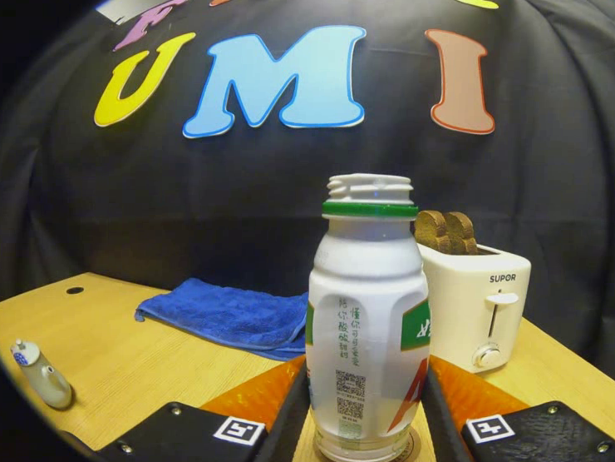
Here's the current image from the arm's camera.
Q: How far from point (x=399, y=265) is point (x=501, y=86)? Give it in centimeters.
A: approximately 63.6 centimeters
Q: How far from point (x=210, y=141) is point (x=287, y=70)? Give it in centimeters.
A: approximately 21.6 centimeters
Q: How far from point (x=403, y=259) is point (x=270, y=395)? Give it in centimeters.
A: approximately 8.5 centimeters
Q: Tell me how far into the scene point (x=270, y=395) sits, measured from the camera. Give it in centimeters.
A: approximately 9.1 centimeters
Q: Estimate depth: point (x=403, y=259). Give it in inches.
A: approximately 3.4 inches
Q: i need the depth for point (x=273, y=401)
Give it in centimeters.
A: approximately 8.7 centimeters
